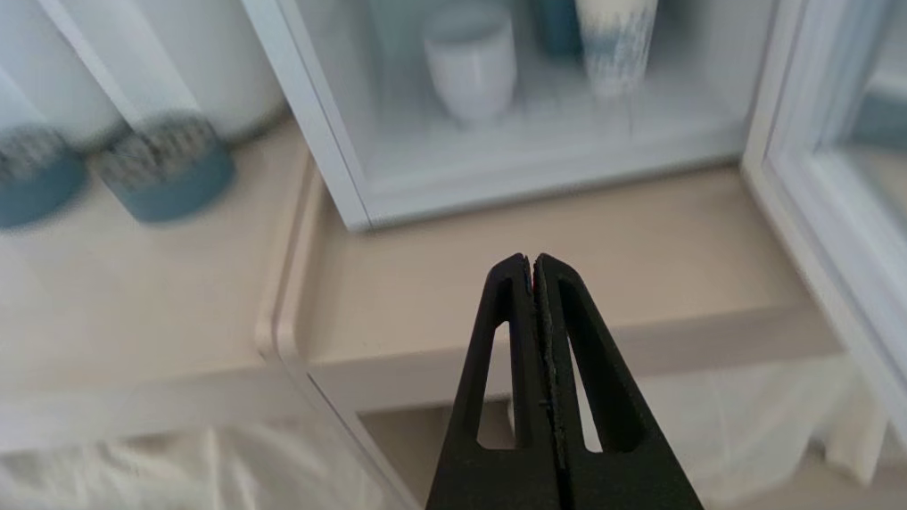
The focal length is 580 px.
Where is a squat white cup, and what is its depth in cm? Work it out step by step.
Pixel: (472, 60)
Edge pixels: (427, 66), (515, 57)
Apparent size = √((515 - 427)² + (66 - 57)²) = 88 px
Real size ≈ 7.3 cm
Depth = focal length · real size / apparent size = 580 · 7.3 / 88 = 48.1 cm
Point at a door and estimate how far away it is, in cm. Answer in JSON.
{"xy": [883, 277], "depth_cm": 33.2}
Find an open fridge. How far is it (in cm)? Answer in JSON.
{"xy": [330, 117], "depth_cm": 42.9}
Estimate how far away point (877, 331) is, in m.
0.333
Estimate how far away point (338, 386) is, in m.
0.484
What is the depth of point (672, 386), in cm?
69.1
